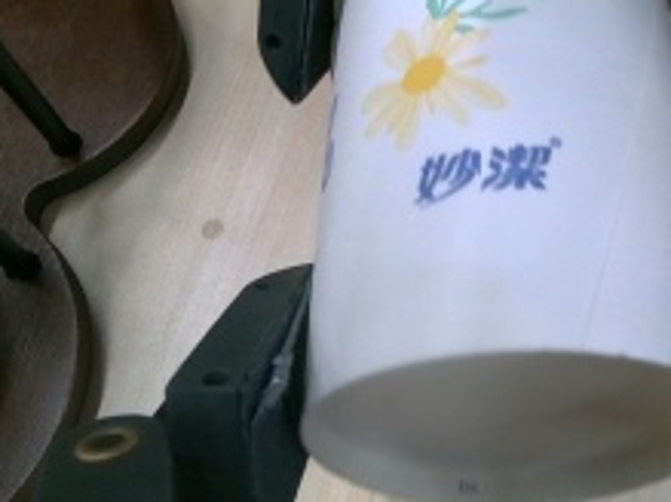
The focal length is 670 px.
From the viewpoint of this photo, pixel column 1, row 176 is 0.197 m away.
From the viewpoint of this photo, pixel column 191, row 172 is 0.210 m away.
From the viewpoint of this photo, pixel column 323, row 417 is 0.072 m away.
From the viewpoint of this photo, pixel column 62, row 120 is 0.193 m away.
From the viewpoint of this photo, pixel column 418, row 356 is 0.066 m away.
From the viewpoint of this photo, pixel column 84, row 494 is 0.064 m away.
